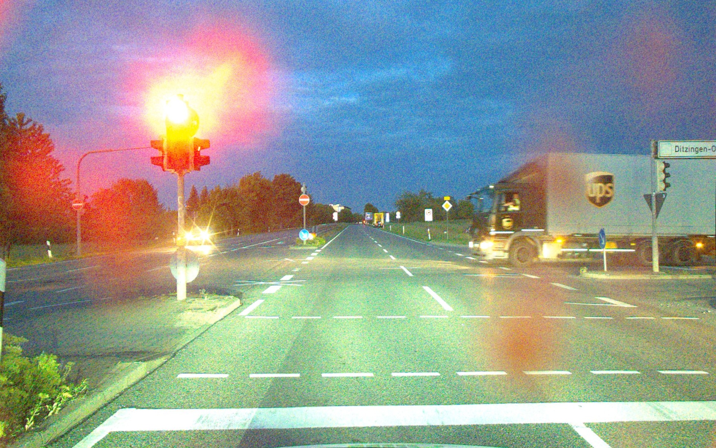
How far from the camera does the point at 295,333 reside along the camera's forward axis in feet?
27.4

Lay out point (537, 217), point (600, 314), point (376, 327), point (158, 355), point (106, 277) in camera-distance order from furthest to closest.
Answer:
point (537, 217), point (106, 277), point (600, 314), point (376, 327), point (158, 355)

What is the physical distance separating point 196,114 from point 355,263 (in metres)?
12.6

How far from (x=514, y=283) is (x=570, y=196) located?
7.78m

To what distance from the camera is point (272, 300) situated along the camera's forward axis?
39.1ft

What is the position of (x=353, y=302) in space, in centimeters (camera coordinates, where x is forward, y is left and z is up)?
(1164, 20, -152)

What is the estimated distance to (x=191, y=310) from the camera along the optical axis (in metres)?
9.53

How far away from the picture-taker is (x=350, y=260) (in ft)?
80.0

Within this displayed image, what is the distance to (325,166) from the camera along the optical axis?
35.1 meters

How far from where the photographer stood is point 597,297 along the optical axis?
41.5 feet

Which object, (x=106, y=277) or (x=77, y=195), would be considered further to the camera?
(x=77, y=195)

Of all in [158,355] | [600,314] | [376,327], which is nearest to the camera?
[158,355]

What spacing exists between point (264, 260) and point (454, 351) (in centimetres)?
1837

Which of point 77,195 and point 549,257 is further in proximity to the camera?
point 77,195

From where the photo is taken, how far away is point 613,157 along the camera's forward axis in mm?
22126

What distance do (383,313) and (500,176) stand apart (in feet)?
43.9

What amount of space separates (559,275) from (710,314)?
7.62 metres

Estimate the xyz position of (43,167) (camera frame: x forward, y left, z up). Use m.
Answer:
(36.99, 19.66, 3.11)

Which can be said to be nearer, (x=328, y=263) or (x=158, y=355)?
(x=158, y=355)

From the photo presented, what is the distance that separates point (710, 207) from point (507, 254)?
7.84m

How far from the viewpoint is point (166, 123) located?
35.4ft

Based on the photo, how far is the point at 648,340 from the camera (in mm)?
8036

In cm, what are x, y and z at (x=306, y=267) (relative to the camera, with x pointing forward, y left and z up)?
(2066, 197, -153)
